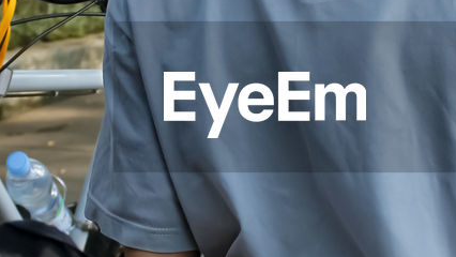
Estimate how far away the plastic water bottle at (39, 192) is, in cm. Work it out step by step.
Edges: (6, 165), (72, 220)
Real size ~ 21.7 cm
Apparent size = sqrt((72 - 6)**2 + (220 - 165)**2) = 86 px
Focal length ~ 1270 px
Distance = focal length * real size / apparent size = 1270 * 21.7 / 86 = 320.5 cm
